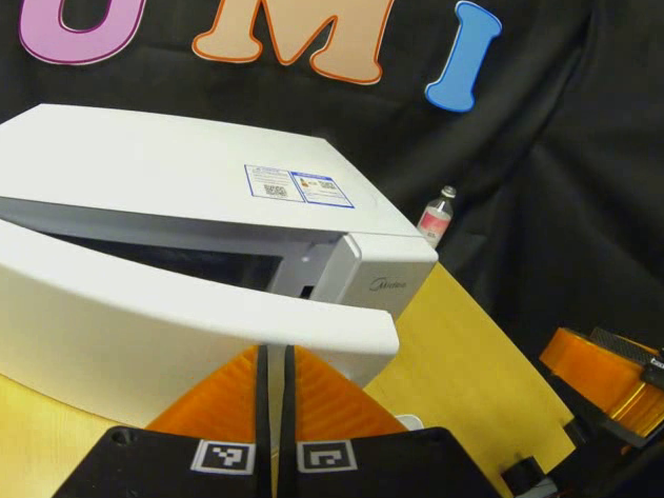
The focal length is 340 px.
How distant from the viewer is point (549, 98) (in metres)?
0.662

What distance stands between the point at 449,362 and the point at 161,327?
474 millimetres

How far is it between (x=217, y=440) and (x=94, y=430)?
27.2 cm

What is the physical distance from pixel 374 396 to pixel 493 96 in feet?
2.325

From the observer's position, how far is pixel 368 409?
10.3 centimetres

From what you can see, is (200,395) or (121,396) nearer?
(200,395)

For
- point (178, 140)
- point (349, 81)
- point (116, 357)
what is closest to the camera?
point (116, 357)

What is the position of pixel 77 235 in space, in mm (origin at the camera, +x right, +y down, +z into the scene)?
(-161, -5, 170)

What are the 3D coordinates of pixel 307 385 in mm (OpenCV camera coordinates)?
(-7, 58, 116)

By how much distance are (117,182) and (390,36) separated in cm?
56.7

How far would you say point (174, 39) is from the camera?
405 mm

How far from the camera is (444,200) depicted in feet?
2.000

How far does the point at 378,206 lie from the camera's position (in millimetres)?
285

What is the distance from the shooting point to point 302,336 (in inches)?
5.51

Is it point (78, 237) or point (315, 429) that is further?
point (78, 237)

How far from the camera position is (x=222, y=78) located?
480mm

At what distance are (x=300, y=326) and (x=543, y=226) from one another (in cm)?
86.4

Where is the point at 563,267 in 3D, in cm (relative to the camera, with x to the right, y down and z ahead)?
(61.3, 7.8, 73.2)

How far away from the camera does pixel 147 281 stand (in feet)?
0.413

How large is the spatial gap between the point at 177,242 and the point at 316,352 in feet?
0.401

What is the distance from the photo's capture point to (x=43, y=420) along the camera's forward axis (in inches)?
7.72

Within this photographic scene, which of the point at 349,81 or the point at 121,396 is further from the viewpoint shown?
the point at 349,81

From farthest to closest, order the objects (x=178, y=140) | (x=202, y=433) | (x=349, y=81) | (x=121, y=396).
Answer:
1. (x=349, y=81)
2. (x=178, y=140)
3. (x=121, y=396)
4. (x=202, y=433)
